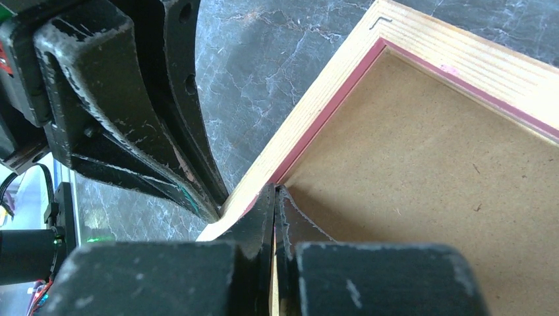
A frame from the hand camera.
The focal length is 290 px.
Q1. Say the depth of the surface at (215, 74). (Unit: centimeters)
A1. 23.2 centimeters

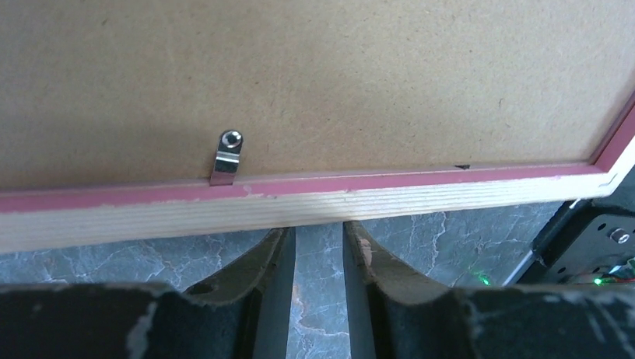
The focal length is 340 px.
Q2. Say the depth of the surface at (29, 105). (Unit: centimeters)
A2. 9.7 centimeters

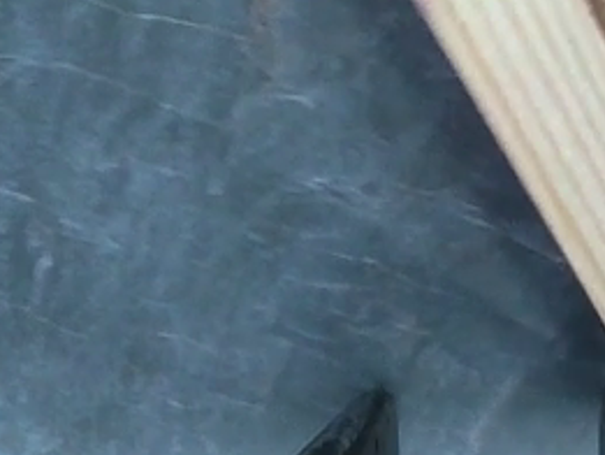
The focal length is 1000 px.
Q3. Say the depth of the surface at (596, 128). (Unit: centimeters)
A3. 12.1 centimeters

